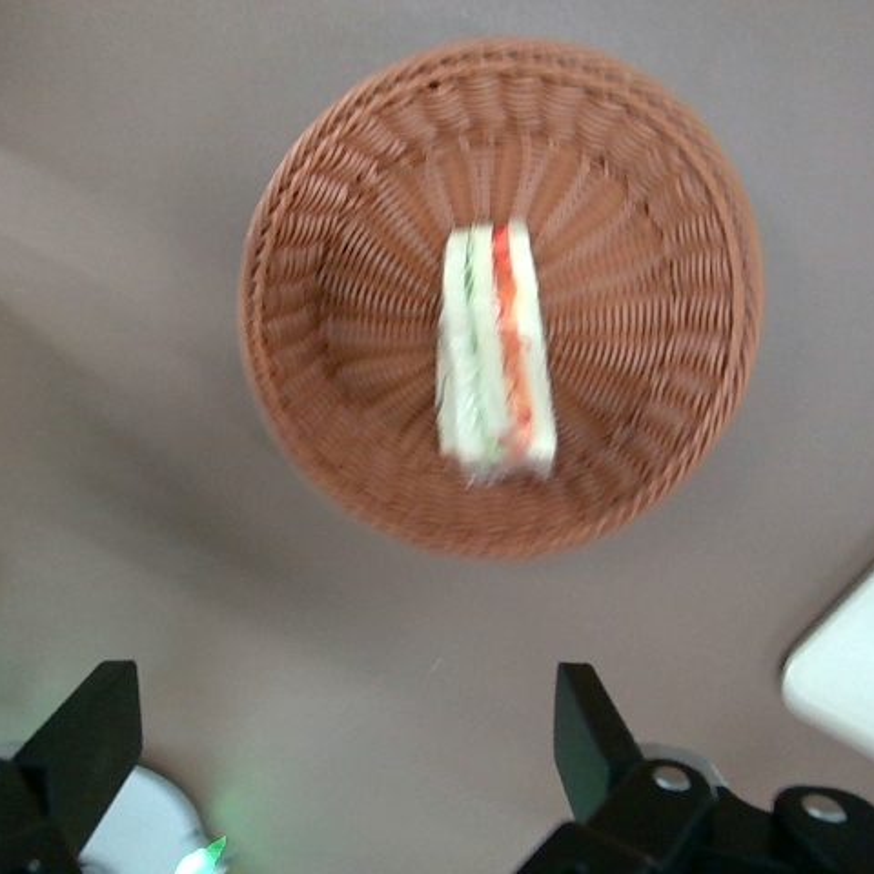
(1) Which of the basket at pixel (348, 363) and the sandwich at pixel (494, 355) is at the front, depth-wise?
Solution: The sandwich.
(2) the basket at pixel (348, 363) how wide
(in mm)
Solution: 289 mm.
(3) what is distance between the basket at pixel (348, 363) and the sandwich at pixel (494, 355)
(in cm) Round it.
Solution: 13 cm.
